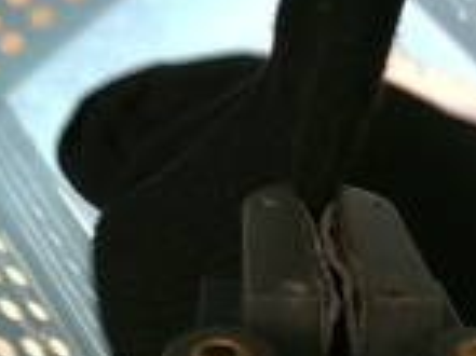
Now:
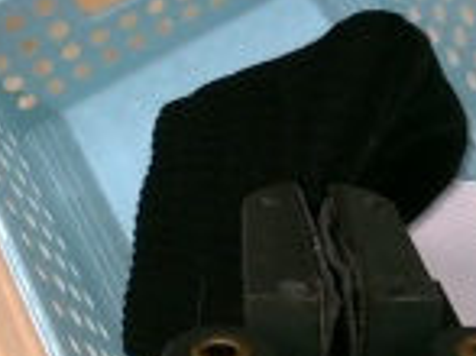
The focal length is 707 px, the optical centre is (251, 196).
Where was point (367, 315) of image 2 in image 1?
on the gripper
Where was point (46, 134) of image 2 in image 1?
out of view
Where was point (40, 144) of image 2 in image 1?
out of view
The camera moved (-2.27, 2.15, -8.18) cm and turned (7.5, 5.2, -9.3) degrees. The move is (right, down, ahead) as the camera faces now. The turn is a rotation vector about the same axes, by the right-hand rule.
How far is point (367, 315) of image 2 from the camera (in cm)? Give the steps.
Same point in image 1: it moves with the camera, so can't triangulate
Depth ≈ 7.7 cm
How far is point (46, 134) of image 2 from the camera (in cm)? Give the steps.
Same point in image 1: out of view, so can't triangulate
Depth ≈ 34.8 cm
